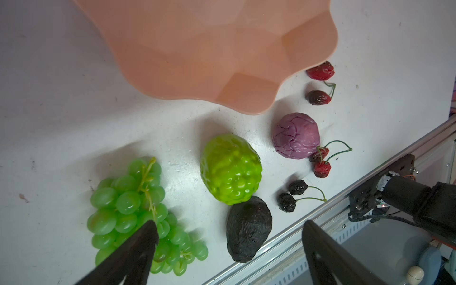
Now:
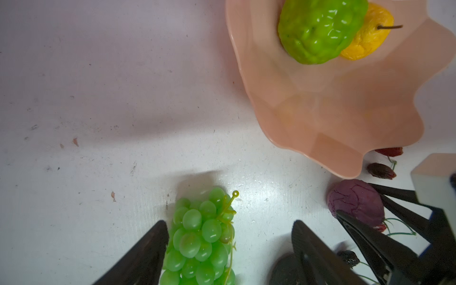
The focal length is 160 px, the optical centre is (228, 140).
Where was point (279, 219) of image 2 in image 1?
hidden
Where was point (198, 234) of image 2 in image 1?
[114, 209]
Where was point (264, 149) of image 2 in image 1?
[185, 106]
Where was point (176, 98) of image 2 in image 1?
[48, 70]
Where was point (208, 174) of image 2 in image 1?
[128, 148]
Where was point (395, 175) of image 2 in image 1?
[329, 99]
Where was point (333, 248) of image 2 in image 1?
[284, 182]
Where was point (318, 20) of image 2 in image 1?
out of view
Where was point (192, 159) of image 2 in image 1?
[102, 136]
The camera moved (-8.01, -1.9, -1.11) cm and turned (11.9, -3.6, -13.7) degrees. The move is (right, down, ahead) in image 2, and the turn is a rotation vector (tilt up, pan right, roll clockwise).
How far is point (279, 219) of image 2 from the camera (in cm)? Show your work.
In image 1: hidden, so can't triangulate
Depth by eye ≈ 22.5 cm
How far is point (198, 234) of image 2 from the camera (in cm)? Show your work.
In image 1: (114, 209)
Lens distortion: small, but non-square pixels can throw off triangulation
Depth by eye ≈ 14.6 cm
